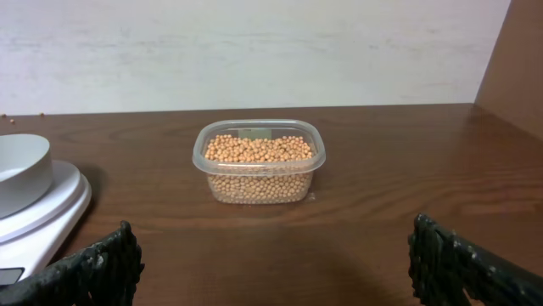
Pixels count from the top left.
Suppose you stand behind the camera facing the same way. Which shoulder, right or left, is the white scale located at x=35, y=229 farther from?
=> right
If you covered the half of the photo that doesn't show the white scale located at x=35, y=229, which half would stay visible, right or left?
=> left
